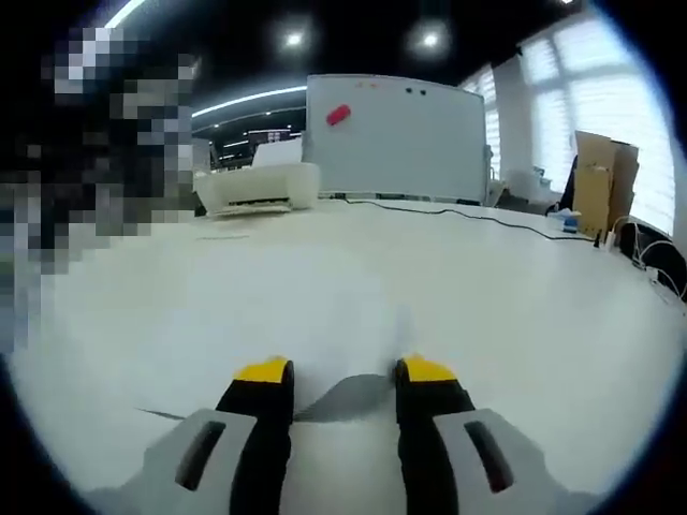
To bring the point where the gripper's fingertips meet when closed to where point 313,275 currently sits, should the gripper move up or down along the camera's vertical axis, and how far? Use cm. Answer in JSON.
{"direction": "up", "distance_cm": 4.0}

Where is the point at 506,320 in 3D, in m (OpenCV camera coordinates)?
(0.130, 0.048, 0.143)

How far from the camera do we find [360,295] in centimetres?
19.8

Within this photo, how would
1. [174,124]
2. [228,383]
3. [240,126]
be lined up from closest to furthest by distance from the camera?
[228,383], [174,124], [240,126]

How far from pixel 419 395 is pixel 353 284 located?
0.496 feet

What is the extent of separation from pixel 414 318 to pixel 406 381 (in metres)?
0.09

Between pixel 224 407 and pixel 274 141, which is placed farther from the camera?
pixel 274 141

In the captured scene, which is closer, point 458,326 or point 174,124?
point 458,326

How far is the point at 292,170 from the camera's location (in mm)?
622

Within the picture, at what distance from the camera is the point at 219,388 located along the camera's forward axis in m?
0.10

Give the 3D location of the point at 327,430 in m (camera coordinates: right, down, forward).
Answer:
(-0.007, 0.076, 0.080)

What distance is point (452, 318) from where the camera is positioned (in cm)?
15.7

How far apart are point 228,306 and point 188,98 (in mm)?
4429

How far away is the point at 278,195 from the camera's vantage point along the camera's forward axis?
0.70 m

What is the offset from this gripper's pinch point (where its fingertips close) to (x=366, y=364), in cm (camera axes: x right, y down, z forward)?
(0.2, 0.5, -0.7)

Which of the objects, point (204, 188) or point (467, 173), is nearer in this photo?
point (204, 188)

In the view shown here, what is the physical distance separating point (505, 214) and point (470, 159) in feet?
1.24

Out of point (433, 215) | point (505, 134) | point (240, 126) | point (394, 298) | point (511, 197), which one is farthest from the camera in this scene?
point (240, 126)

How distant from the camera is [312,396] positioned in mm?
99

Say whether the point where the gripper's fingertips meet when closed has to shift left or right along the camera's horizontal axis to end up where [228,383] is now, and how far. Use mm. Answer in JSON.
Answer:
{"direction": "left", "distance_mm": 77}

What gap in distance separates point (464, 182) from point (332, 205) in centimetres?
68.4

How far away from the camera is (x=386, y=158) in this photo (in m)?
0.93

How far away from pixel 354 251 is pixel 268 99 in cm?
505.3

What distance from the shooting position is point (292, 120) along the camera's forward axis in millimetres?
4687

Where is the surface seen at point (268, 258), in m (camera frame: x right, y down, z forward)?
(-0.101, -0.004, 0.293)

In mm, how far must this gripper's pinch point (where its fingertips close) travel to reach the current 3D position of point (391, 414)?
46

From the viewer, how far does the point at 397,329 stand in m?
0.15
